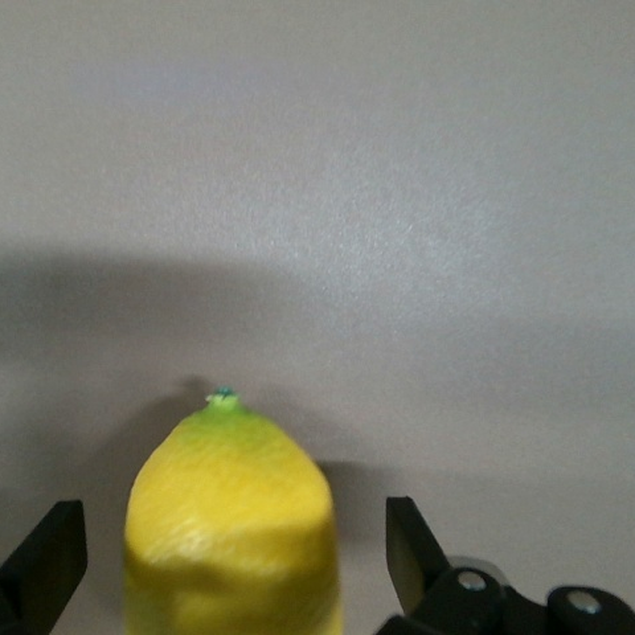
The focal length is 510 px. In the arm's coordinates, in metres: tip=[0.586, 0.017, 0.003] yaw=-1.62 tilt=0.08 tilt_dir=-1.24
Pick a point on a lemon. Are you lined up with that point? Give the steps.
Lemon: at (229, 521)
Where the gripper would land: (236, 505)
Error right in the image ≈ -0.003 m
Error up in the image ≈ 0.019 m (measured parallel to the ground, though from here the point appears below the landing spot)
Image right, in the arm's axes = (cos(yaw), sin(yaw)) = (cos(-1.62), sin(-1.62)) = (-0.049, -0.999)
Image up, in the arm's axes = (-sin(yaw), cos(yaw)) = (0.999, -0.049)
Move = error right × image right + error up × image up = -0.003 × (-0.049, -0.999) + 0.019 × (0.999, -0.049) = (0.019, 0.002) m
Target = tip + move = (0.586, 0.017) + (0.019, 0.002) = (0.605, 0.019) m
Length of the move = √(0.019² + 0.002²) = 0.019 m
Lined up (within 0.02 m)? 0.019 < 0.02, so yes
